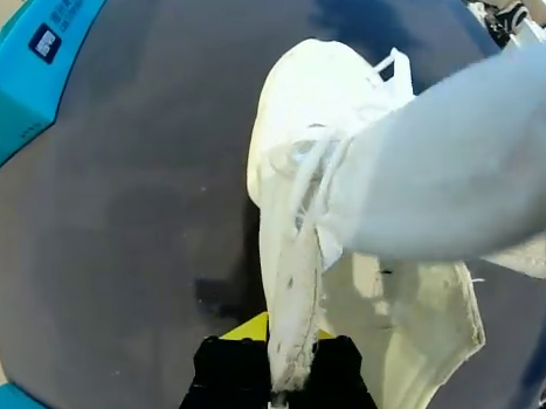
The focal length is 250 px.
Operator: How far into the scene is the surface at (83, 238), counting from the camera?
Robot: 0.186m
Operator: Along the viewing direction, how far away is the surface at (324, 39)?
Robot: 0.203m
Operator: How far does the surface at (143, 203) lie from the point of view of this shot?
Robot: 0.187m
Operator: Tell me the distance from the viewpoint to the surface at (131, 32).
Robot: 0.232m
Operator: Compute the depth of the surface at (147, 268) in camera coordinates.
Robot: 0.177m
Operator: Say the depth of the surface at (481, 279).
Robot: 0.155m
